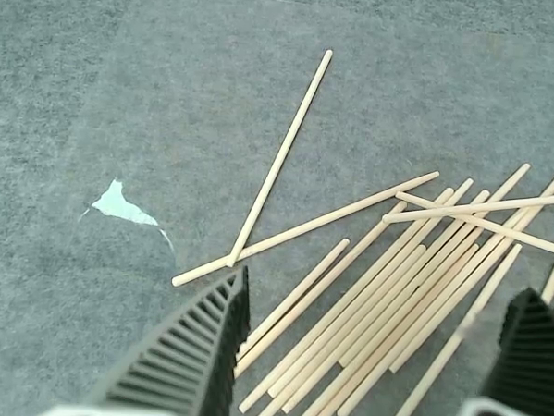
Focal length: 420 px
Operator: Pick the farther one: the surface at (498, 212) or the surface at (363, 397).
a. the surface at (498, 212)
b. the surface at (363, 397)
Robot: a.
Operator: Quick one: depth of the pale scrap seen at (122, 206)?
a. 469 millimeters
b. 232 millimeters
Robot: b.
Operator: The pale scrap seen at (122, 206) from the surface at (247, 180), distance?
a. 70 millimeters
b. 338 millimeters
c. 741 millimeters
d. 154 millimeters
Robot: a.
Operator: Which is closer to the camera if you compare the surface at (159, 292) and the surface at (437, 187)?
a. the surface at (159, 292)
b. the surface at (437, 187)
Robot: a.
Operator: Give me the depth of the surface at (326, 378).
a. 102 millimeters
b. 222 millimeters
Robot: b.
Operator: If I drew a straight line from the surface at (44, 230) to the surface at (437, 187), how long would it be?
a. 224 millimeters
b. 395 millimeters
c. 127 millimeters
Robot: a.
Operator: Depth to the surface at (44, 230), please.
a. 222 millimeters
b. 625 millimeters
c. 373 millimeters
d. 132 millimeters
Robot: a.
